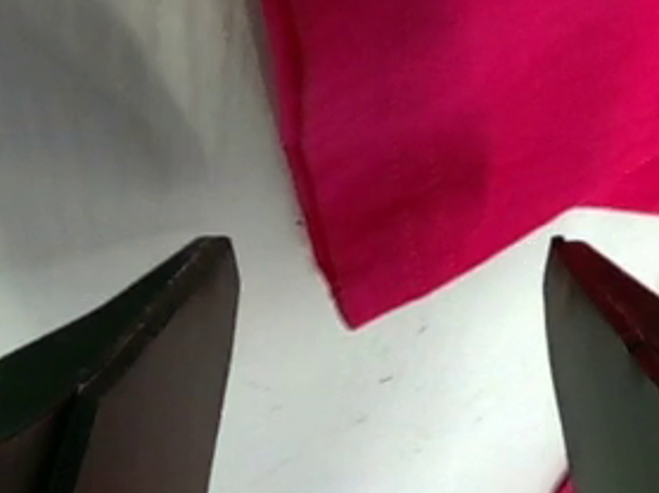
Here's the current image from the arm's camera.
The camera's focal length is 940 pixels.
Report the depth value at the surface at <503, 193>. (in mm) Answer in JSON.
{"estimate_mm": 166}
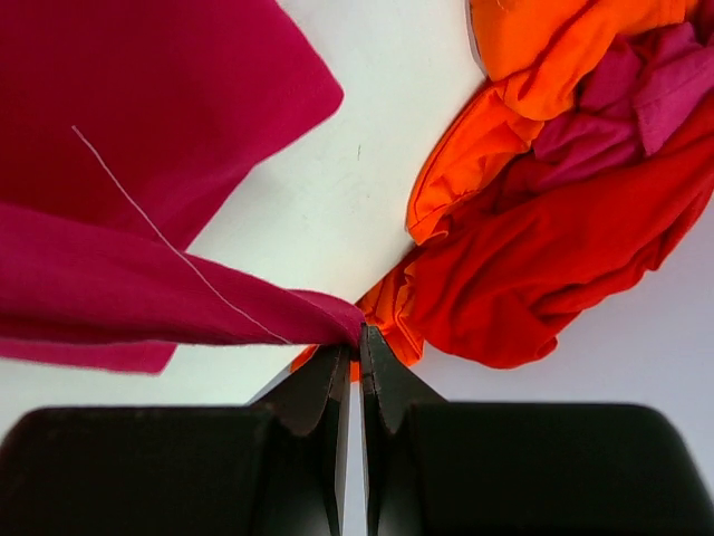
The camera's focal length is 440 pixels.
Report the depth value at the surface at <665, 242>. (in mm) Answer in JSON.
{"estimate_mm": 327}
